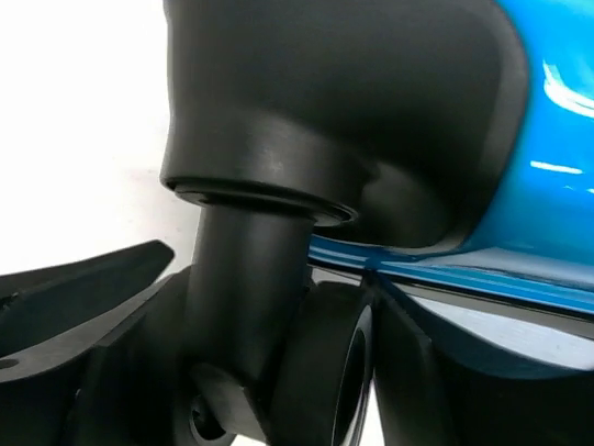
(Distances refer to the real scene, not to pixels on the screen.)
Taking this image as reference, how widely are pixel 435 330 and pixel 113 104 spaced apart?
11.98 inches

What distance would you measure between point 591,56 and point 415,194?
1.53 inches

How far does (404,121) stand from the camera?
0.08m

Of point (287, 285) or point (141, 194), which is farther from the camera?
point (141, 194)

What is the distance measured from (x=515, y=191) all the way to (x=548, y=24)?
0.03 m

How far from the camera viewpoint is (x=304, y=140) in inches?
3.00

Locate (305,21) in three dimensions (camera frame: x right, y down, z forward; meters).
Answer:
(0.001, -0.034, 0.074)

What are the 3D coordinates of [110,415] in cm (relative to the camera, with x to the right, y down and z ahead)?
(-3.0, 3.1, 6.8)

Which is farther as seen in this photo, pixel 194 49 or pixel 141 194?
pixel 141 194

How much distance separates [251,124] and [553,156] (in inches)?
2.33

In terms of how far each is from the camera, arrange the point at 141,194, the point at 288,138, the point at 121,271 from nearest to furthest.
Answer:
the point at 288,138 < the point at 121,271 < the point at 141,194

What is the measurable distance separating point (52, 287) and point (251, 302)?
12.0 cm

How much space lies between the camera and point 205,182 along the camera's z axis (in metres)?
0.08

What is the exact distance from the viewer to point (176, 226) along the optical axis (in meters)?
0.30

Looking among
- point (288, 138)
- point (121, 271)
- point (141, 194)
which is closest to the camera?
point (288, 138)

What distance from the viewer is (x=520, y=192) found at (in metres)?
0.09

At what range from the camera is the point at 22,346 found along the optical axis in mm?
165

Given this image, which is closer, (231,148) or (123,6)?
(231,148)

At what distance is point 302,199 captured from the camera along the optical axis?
0.08 metres

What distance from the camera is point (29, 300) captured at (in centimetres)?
16.0

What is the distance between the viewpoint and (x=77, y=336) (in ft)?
0.29

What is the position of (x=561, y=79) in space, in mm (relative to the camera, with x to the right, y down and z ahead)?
(49, -26, 80)

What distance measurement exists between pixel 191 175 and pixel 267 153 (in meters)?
0.01
